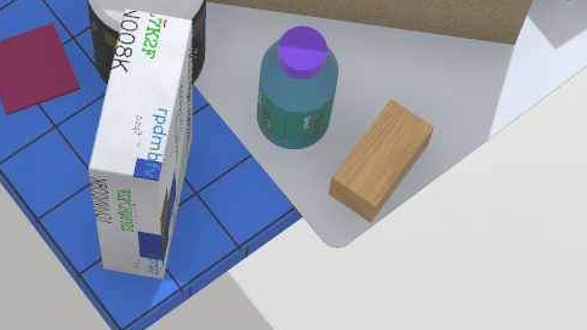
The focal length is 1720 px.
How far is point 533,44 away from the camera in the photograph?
3.872 ft

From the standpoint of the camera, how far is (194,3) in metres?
1.055

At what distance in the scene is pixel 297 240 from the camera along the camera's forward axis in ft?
6.092

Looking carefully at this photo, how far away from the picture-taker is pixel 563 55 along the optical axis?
117.8 centimetres

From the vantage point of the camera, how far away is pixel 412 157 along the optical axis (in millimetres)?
1114

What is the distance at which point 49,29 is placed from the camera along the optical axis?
116.2 centimetres

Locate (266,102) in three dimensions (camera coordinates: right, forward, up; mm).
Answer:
(-17, 1095, 40)

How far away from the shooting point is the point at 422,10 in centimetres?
114.9

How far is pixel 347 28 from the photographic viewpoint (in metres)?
1.177

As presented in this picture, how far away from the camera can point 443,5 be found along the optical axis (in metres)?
1.138

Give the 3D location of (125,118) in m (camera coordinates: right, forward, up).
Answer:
(-0.093, 0.953, 0.026)
